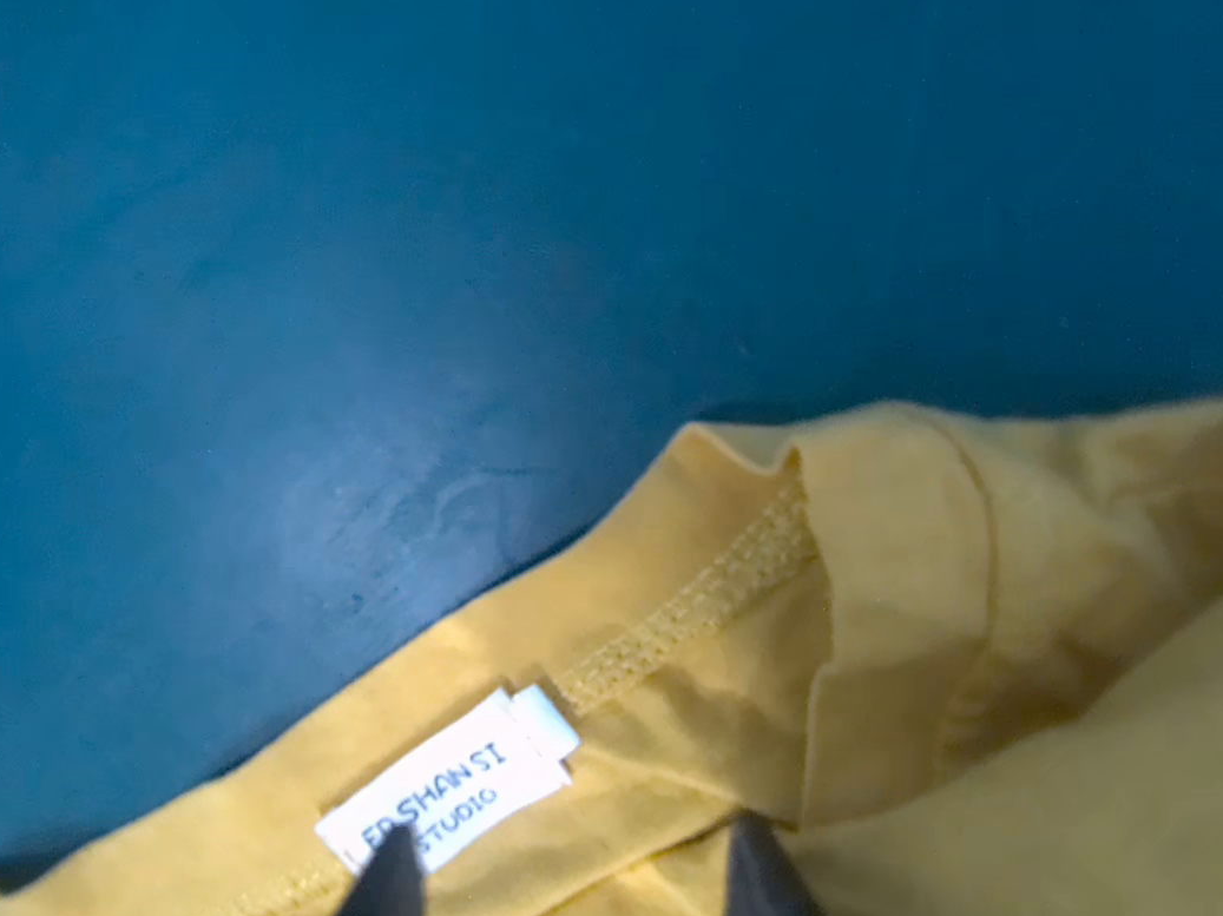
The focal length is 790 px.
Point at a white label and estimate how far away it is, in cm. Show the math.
Pixel: (481, 771)
Edge pixels: (419, 745), (482, 835)
Apparent size = sqrt((482 - 419)^2 + (835 - 745)^2) = 110 px
Real size: about 1.6 cm
Distance = focal length * real size / apparent size = 790 * 1.6 / 110 = 11.5 cm
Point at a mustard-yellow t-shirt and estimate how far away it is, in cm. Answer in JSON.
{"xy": [1063, 663], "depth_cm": 9.2}
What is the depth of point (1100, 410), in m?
0.096
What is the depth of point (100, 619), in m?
0.134
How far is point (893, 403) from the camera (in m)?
0.099
